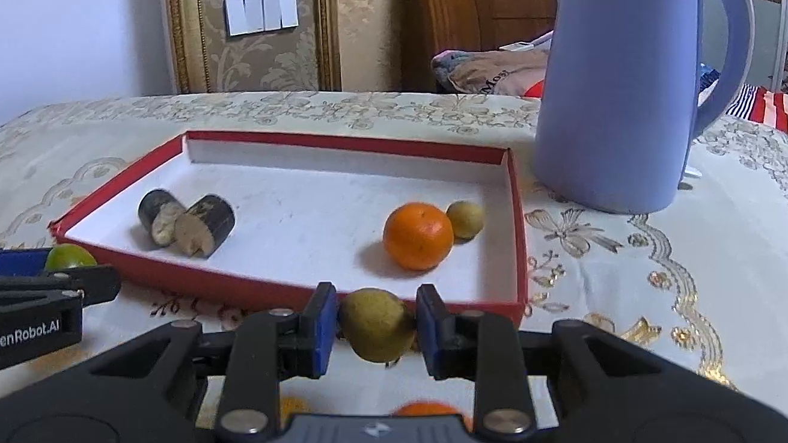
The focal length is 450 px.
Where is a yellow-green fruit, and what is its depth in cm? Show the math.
Pixel: (376, 322)
Edge pixels: (349, 342), (404, 305)
Size in pixels = √((404 − 349)² + (342 − 305)²) = 66 px
Physical size ≈ 2.1 cm
Depth = focal length × physical size ÷ size in pixels = 450 × 2.1 ÷ 66 = 14.3 cm
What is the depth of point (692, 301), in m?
0.238
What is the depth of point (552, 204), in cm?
35.8
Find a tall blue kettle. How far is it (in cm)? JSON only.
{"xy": [620, 116], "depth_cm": 32.1}
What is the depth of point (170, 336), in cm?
8.4
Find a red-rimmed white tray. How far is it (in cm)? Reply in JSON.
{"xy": [313, 200], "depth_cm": 37.2}
